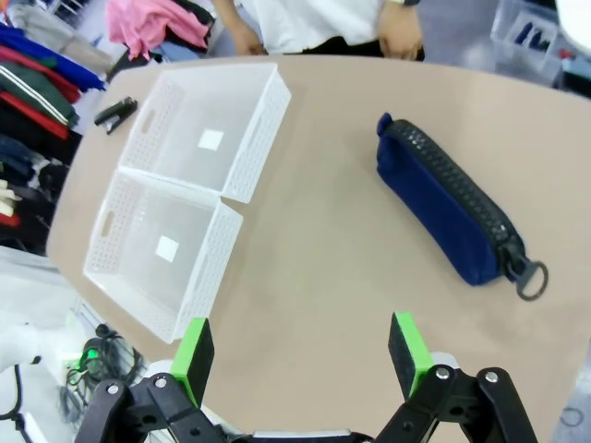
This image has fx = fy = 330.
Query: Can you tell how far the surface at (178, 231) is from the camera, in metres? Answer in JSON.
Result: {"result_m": 0.557}
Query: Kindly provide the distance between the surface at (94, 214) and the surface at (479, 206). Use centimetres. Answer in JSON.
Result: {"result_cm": 78.4}
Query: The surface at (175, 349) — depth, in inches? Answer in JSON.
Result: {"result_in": 19.9}
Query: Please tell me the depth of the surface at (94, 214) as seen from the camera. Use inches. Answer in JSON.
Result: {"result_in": 27.9}
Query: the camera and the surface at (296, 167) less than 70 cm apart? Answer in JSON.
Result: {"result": true}
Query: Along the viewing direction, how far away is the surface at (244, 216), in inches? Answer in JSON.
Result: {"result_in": 19.8}
